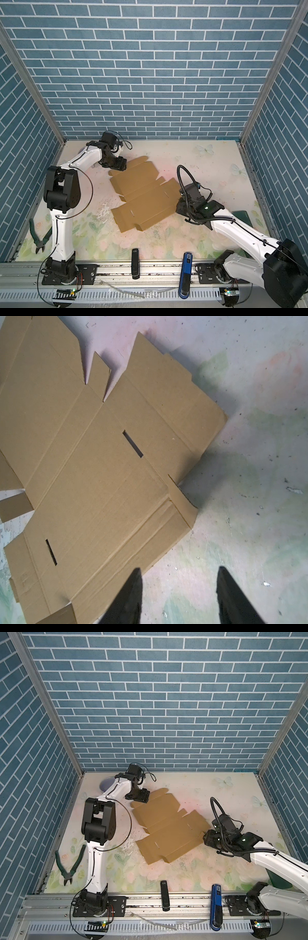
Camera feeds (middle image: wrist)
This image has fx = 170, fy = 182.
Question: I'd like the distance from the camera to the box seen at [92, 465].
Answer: 23.9 cm.

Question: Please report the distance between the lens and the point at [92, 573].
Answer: 22.3 cm.

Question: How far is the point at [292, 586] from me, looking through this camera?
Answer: 12.4 cm.

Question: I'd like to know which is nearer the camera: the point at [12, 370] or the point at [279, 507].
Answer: The point at [279, 507].

